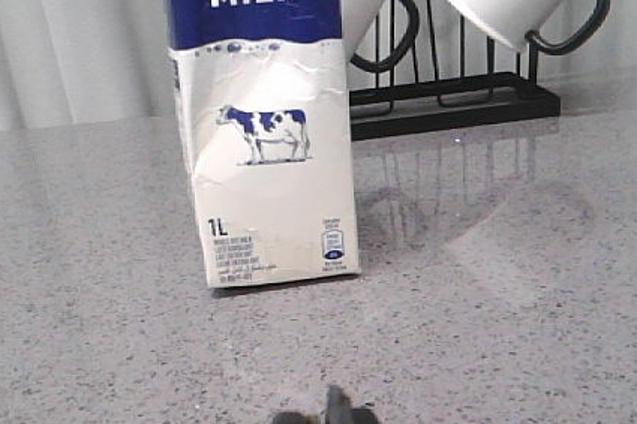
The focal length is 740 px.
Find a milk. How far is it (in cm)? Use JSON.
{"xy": [252, 26], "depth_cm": 30.3}
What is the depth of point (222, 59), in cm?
30.8
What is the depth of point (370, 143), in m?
0.574
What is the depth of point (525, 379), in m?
0.266
